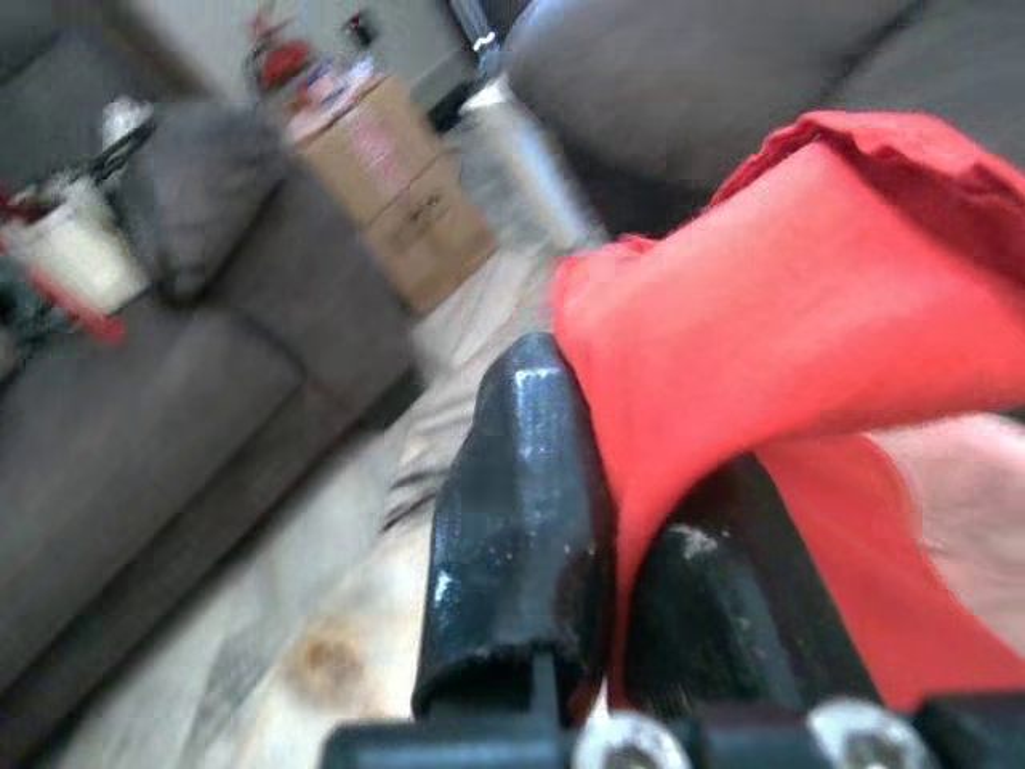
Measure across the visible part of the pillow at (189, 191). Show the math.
Real span ≈ 24.8 cm
Opposite edges: (141, 262), (243, 112)
Span in the image = √((243 - 141)² + (262 - 112)²) = 181 px
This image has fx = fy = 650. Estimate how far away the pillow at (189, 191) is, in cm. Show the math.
Distance = focal length · real span / span in the image = 650 · 24.8 / 181 = 89.1 cm
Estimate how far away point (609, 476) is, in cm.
6.2
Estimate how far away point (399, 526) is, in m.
1.056
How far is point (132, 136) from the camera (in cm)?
106.6
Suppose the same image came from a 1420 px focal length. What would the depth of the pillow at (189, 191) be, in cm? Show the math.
Distance = focal length · real span / span in the image = 1420 · 24.8 / 181 = 194.6 cm
